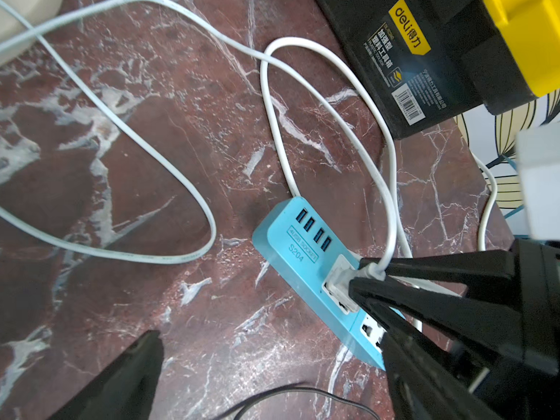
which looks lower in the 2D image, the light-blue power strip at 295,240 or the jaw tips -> The jaw tips.
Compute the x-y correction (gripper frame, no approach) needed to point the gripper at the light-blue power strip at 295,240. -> Right 1.8 centimetres, down 2.5 centimetres.
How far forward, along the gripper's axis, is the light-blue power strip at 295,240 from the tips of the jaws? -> 9.6 centimetres.
